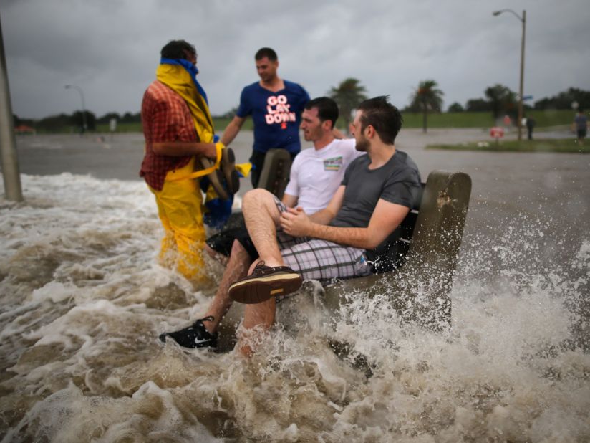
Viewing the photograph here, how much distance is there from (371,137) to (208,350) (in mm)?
1734

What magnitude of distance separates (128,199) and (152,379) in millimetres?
8167

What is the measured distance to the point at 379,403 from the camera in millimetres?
2530

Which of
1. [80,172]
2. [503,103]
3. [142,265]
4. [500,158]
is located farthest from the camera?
[503,103]

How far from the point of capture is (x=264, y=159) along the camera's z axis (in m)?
5.41

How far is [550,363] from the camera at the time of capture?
9.04ft

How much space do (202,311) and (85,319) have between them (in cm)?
94

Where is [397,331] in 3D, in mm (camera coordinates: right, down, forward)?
(590, 635, 2747)

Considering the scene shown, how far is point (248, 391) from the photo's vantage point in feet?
8.65

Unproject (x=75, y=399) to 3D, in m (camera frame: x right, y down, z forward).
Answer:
(-1.21, 0.99, 2.68)

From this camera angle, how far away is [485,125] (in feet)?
198

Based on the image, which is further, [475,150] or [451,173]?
[475,150]

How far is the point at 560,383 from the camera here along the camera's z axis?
258 cm

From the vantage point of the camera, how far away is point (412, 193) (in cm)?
280

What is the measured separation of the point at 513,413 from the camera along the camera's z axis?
236cm

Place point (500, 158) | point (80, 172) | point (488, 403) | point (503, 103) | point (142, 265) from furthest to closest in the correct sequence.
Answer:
point (503, 103) > point (80, 172) > point (500, 158) > point (142, 265) > point (488, 403)

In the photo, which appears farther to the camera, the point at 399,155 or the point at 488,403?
the point at 399,155

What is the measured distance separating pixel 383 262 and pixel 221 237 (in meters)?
1.39

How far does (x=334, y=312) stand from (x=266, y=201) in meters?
0.83

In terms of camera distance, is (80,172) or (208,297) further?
(80,172)

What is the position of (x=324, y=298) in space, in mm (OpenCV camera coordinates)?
(176, 454, 2815)

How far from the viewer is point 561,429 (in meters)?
2.24

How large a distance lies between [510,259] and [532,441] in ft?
5.97
